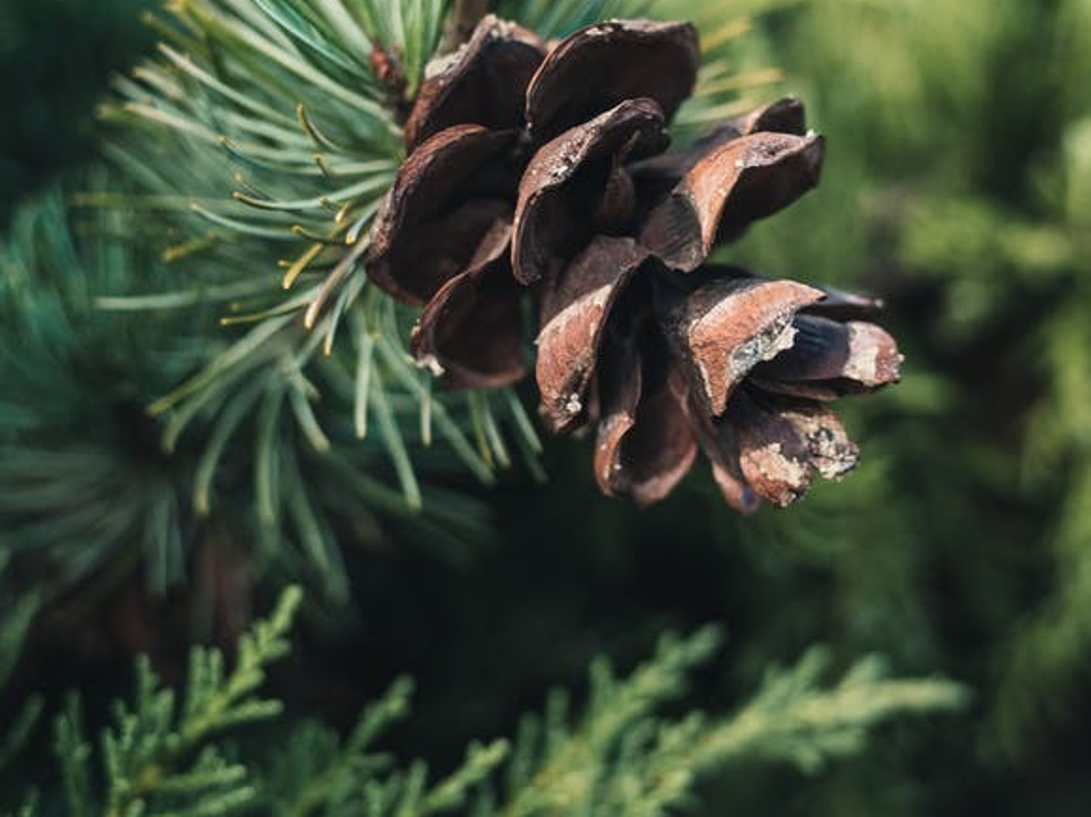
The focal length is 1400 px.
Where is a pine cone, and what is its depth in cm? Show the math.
Location: (621, 261)
Opposite edges: (429, 76), (844, 472)
Size in the image = sqrt((844 - 429)^2 + (472 - 76)^2) = 574 px
Actual size: about 5.6 cm
Distance from the camera = focal length * actual size / size in the image = 1400 * 5.6 / 574 = 13.7 cm
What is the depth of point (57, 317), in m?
0.182
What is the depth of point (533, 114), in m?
0.136
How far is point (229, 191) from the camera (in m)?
0.166
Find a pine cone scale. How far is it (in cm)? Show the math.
Location: (612, 72)
Opposite edges: (527, 100), (695, 46)
Size in the image = sqrt((695 - 527)^2 + (100 - 46)^2) = 176 px
Actual size: about 1.7 cm
Distance from the camera = focal length * actual size / size in the image = 1400 * 1.7 / 176 = 13.5 cm
